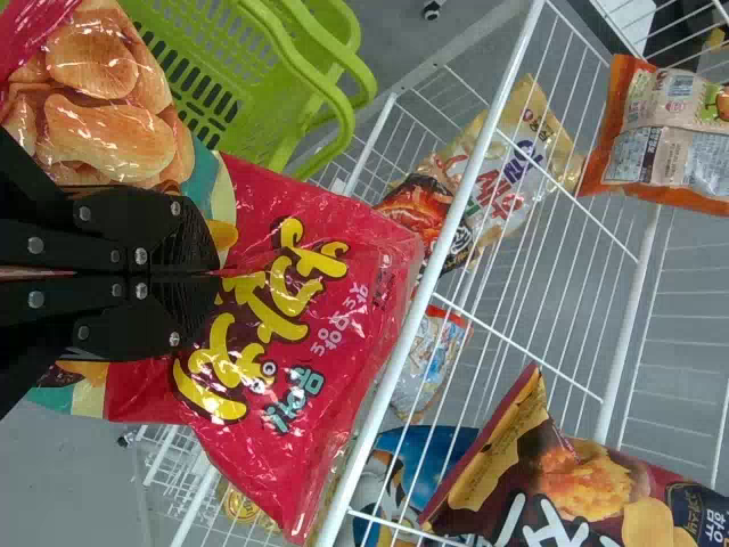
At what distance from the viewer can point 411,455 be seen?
19.40 inches

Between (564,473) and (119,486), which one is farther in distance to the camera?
(119,486)

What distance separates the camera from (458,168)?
630 millimetres

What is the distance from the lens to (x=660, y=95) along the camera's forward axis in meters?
0.416

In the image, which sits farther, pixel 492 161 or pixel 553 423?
pixel 492 161

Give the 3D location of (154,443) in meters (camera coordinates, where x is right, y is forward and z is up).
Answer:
(-0.474, 0.980, -0.382)

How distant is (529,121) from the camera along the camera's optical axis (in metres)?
0.588

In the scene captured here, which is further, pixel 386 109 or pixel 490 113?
pixel 386 109

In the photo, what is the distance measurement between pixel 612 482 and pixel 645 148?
293 mm

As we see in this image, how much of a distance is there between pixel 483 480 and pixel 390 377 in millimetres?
104

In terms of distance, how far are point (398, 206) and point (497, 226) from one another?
16.8cm

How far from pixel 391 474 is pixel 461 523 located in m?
0.172

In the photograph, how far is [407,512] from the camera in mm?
457

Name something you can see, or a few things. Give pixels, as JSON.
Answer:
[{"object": "Jagalchi bag", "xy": [308, 329]}]

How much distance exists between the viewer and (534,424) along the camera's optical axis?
337 millimetres

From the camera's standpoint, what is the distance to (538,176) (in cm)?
60.3

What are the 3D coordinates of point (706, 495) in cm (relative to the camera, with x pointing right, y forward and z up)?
(23.1, 30.6, -15.4)

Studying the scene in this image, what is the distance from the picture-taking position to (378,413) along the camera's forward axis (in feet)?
1.027
